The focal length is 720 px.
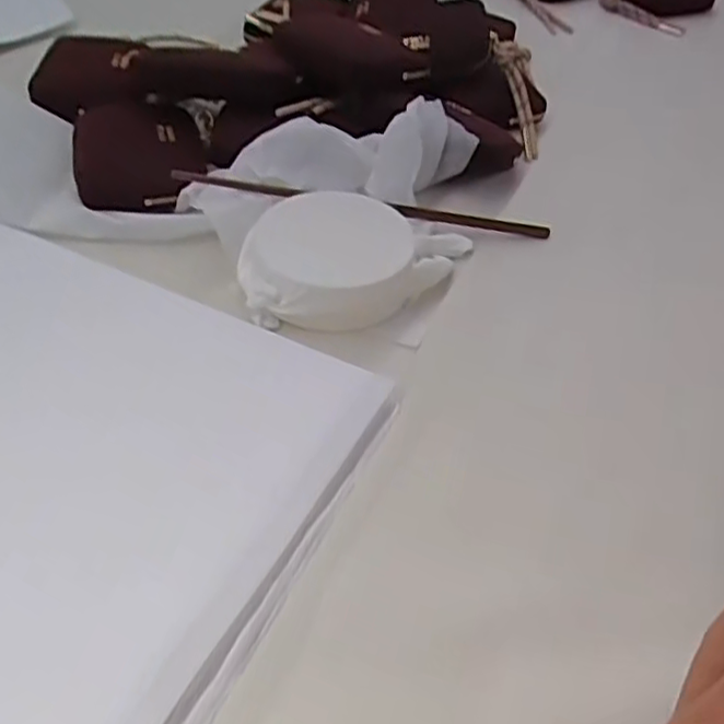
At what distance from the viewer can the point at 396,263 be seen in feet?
1.35

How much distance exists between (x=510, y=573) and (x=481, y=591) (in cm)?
1.6

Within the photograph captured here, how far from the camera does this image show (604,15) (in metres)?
0.88

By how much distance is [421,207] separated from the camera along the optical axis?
49.1 centimetres

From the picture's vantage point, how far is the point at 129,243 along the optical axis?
17.68 inches

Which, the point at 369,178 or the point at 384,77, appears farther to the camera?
the point at 384,77

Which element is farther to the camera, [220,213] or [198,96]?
[198,96]

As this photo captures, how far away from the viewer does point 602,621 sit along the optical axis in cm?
30.2

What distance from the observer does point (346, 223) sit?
43.0 cm

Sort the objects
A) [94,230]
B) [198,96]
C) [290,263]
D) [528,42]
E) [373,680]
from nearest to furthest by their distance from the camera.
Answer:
1. [373,680]
2. [290,263]
3. [94,230]
4. [198,96]
5. [528,42]

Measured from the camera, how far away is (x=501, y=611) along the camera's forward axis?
30.7cm

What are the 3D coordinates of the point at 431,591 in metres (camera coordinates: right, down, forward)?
(0.030, 0.100, 0.312)

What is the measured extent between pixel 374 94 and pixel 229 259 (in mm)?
215

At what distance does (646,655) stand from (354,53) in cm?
47.3

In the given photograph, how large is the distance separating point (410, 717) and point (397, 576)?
5.9cm

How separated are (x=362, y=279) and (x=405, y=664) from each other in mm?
199

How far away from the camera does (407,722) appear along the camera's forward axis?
27.0 centimetres

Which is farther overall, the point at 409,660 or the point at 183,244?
the point at 183,244

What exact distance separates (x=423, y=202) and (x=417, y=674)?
31.6cm

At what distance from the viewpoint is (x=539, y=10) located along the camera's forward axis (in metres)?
0.88

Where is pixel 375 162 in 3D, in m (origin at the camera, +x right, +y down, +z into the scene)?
(0.009, -0.134, 0.483)

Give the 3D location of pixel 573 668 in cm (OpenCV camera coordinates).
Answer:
(8.5, 12.4, 29.0)

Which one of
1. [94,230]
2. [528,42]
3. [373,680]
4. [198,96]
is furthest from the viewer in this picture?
[528,42]
